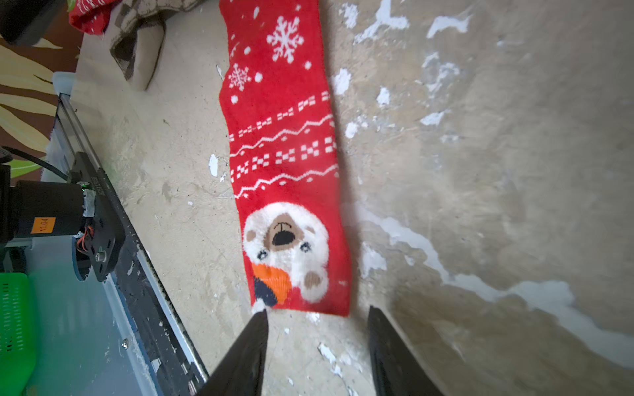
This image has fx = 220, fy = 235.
The distance from the camera to point 270,363 comes out to 6 inches.
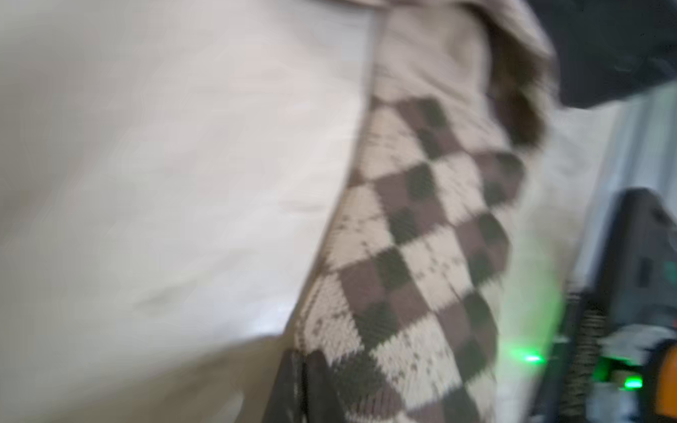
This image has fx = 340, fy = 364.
The distance from the camera to point 128,186 comes out to 3 inches.
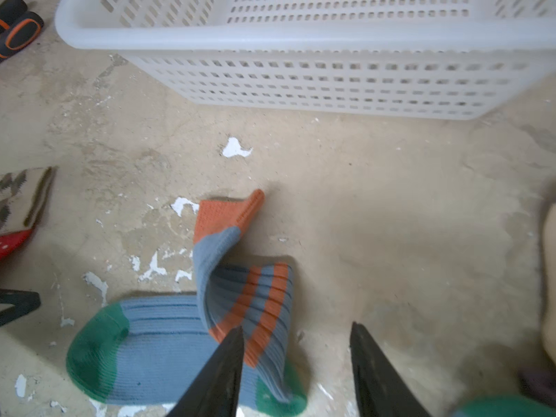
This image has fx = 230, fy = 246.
The distance from the camera to point 383,332 comes out to 6 inches.
